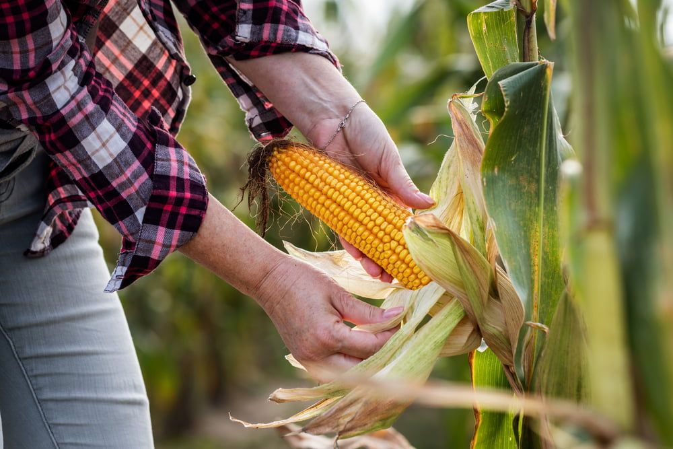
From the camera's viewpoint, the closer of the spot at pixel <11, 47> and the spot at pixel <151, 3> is the spot at pixel <11, 47>.
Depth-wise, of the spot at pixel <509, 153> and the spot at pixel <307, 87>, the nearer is the spot at pixel <509, 153>.
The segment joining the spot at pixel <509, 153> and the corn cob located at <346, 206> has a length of 145 millimetres.
